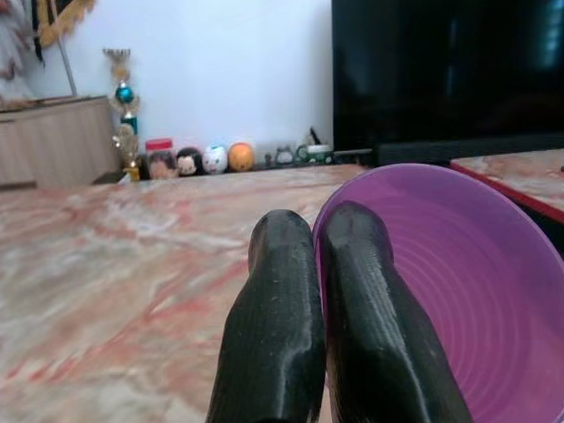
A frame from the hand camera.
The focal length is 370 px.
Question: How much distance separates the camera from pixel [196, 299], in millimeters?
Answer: 400

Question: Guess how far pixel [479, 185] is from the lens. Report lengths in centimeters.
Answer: 10.2

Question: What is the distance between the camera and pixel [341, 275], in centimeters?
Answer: 7.0

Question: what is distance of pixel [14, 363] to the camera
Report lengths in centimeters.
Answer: 32.7

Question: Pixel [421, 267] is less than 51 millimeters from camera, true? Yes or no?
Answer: no

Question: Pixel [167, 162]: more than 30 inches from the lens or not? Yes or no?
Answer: yes

